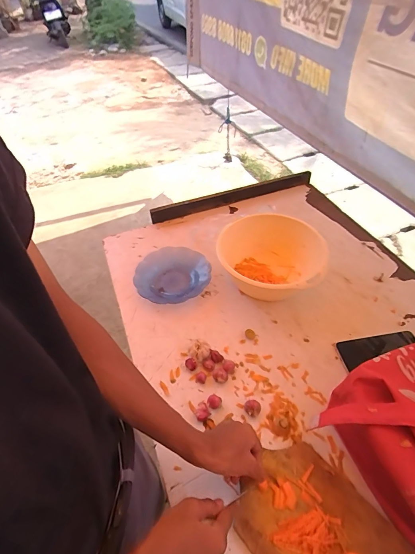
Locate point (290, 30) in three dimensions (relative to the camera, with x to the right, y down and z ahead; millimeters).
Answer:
(338, -998, 1266)

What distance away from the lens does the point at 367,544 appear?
1.389 ft

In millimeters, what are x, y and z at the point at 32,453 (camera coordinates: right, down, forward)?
(-119, 120, 213)

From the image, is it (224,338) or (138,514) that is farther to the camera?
(224,338)

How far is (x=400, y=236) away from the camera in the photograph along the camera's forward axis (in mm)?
2382

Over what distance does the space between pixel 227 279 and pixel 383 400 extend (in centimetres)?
43.3

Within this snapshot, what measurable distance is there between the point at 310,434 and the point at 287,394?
7.4cm

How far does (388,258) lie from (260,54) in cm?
121.1

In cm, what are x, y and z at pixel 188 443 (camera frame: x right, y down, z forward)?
(-2.2, 20.0, 37.6)

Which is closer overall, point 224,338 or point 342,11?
point 224,338

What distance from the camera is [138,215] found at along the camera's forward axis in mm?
2392

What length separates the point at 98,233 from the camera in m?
2.189

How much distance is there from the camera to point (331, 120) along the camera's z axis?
1.170m

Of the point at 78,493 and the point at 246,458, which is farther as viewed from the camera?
the point at 246,458

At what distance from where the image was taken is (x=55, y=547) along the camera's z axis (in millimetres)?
236

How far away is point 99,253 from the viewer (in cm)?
210.2

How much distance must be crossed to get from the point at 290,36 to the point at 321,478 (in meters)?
1.525

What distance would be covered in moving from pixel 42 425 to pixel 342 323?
614 mm

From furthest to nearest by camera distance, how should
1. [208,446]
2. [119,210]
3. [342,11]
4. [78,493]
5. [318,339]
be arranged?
[119,210]
[342,11]
[318,339]
[208,446]
[78,493]

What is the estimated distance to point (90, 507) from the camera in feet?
0.861

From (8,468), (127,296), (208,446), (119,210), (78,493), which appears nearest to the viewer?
(8,468)

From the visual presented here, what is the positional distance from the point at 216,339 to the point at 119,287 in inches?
11.29

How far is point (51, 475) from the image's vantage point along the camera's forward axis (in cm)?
22.8
